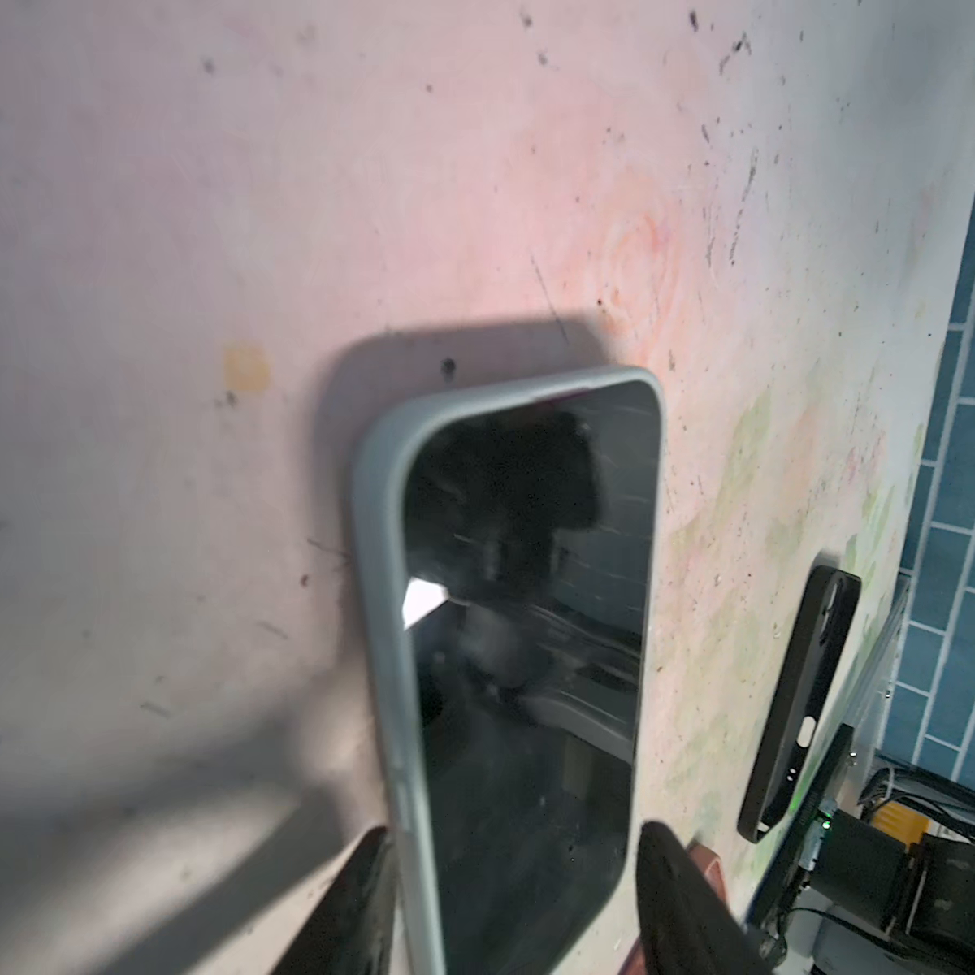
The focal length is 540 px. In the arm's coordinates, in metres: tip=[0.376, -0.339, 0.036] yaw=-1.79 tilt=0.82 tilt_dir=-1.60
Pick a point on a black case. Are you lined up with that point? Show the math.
Black case: pixel (770, 783)
Where the gripper would land if it went straight down: (458, 808)
Offset right in the picture ≈ 0.224 m
Offset up in the picture ≈ -0.141 m (measured parallel to the ground, though from here the point appears above the landing spot)
Picture right, in the arm's axes = (cos(yaw), sin(yaw)) = (cos(-1.79), sin(-1.79)) = (-0.217, -0.976)
Picture up, in the arm's axes = (-sin(yaw), cos(yaw)) = (0.976, -0.217)
Move = offset right × picture right + offset up × picture up = 0.224 × (-0.217, -0.976) + (-0.141) × (0.976, -0.217) = (-0.186, -0.188) m
Goal = tip + move = (0.376, -0.339) + (-0.186, -0.188) = (0.190, -0.527) m
Distance to move = √((-0.186)² + (-0.188)²) = 0.264 m
Lined up (within 0.02 m)? 0.264 ≥ 0.02, so no
